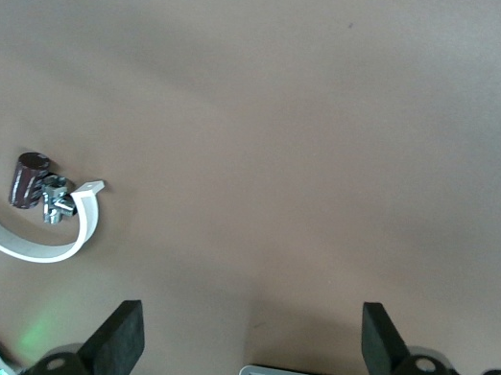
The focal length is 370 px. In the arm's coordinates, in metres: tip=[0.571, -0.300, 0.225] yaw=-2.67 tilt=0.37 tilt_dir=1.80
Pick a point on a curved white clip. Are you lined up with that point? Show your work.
Curved white clip: pixel (33, 246)
Going straight down, the gripper lands at: (285, 143)
Error right in the image ≈ -0.319 m
Error up in the image ≈ -0.143 m
Image right, in the arm's axes = (cos(yaw), sin(yaw)) = (cos(-2.67), sin(-2.67)) = (-0.891, -0.454)
Image up, in the arm's axes = (-sin(yaw), cos(yaw)) = (0.454, -0.891)
Move = error right · image right + error up · image up = -0.319 · (-0.891, -0.454) + (-0.143) · (0.454, -0.891) = (0.219, 0.272) m
Target = tip + move = (0.571, -0.300) + (0.219, 0.272) = (0.790, -0.028) m
Length of the move = √(0.219² + 0.272²) = 0.349 m
Lined up (within 0.02 m)? 0.349 ≥ 0.02, so no
